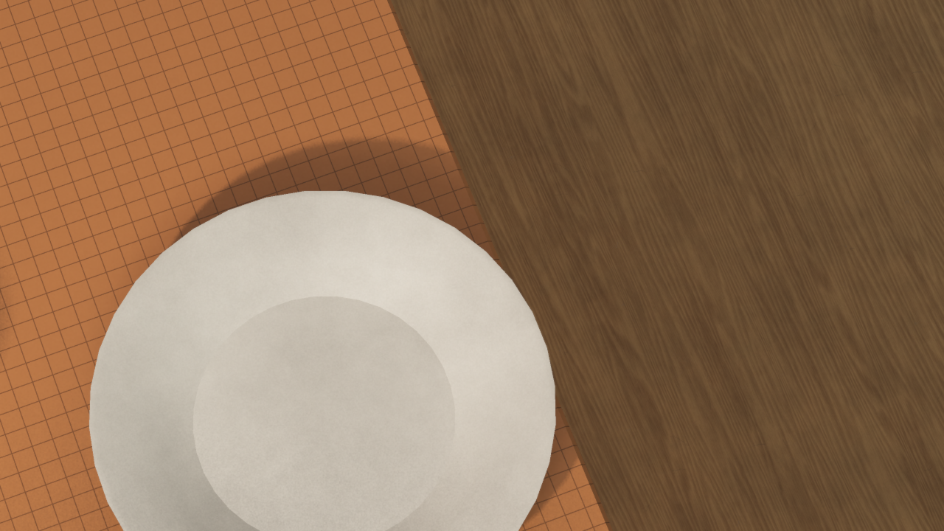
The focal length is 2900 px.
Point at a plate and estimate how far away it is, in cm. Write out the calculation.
Pixel: (322, 377)
Opposite edges: (96, 361), (549, 361)
Size in pixels = 549 - 96 = 453 px
Actual size ≈ 19.5 cm
Distance from the camera = focal length × actual size / size in pixels = 2900 × 19.5 / 453 = 124.8 cm
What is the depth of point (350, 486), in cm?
125.2
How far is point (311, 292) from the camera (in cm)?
128.3
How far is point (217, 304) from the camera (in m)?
1.275
